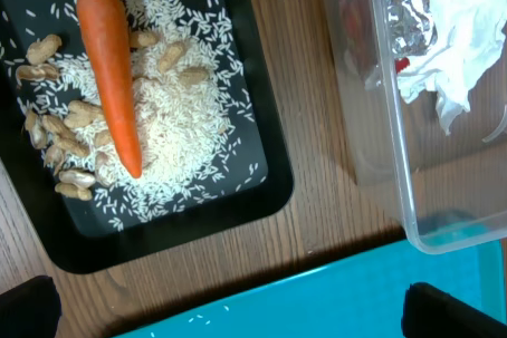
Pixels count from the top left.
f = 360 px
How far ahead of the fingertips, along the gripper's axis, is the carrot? 17.9 centimeters
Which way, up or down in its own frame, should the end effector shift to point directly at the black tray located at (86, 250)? down
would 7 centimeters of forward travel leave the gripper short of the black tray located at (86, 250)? yes
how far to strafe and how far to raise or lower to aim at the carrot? left by 8.3 centimeters; up by 6.3 centimeters
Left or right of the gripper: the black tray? left
